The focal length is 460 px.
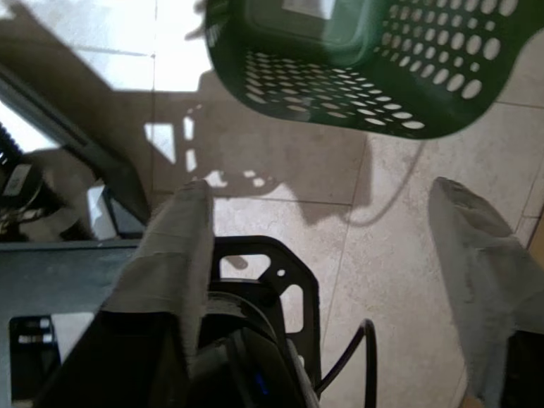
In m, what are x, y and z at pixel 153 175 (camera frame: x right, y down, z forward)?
(-0.183, -0.044, 0.713)

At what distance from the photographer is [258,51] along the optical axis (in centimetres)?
64.3

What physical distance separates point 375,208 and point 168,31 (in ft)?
1.437

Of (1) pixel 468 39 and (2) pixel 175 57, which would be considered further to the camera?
(2) pixel 175 57

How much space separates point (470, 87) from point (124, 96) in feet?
1.533

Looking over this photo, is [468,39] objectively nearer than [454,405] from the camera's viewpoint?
Yes

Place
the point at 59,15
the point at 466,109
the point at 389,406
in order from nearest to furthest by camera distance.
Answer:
the point at 466,109, the point at 59,15, the point at 389,406

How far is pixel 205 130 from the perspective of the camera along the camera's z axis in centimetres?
69.9

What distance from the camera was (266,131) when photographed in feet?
2.338

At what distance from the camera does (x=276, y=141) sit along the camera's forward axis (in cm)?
72.0

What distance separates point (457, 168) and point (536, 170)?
14.8cm

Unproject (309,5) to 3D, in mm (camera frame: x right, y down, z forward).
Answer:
(55, -282, 645)

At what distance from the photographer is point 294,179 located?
0.751 m

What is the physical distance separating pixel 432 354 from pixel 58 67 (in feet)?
2.891

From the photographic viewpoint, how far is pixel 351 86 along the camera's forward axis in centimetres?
57.7

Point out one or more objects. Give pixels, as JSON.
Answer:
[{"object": "laundry basket", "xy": [395, 47]}]

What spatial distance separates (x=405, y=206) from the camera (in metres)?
0.794

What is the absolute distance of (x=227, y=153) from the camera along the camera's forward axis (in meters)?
0.717
